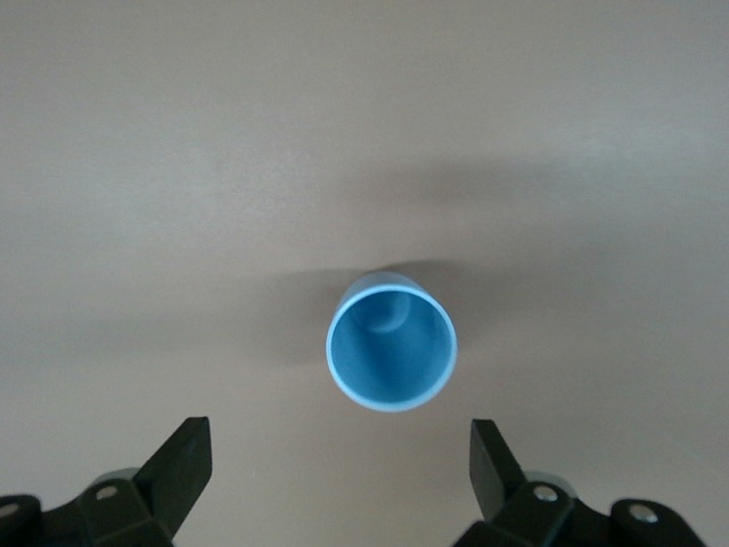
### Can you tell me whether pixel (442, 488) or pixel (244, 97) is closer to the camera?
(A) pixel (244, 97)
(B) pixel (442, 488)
(A)

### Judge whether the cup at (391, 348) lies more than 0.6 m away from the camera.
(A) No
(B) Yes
(A)

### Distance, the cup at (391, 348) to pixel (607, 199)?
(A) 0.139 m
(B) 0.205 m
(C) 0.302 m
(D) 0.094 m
(B)

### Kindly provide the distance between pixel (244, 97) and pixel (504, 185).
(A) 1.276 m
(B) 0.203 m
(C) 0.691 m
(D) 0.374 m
(B)

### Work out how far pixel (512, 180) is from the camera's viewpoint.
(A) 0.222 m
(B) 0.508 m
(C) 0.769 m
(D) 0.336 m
(D)

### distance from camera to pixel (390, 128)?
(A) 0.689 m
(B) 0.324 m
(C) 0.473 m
(B)

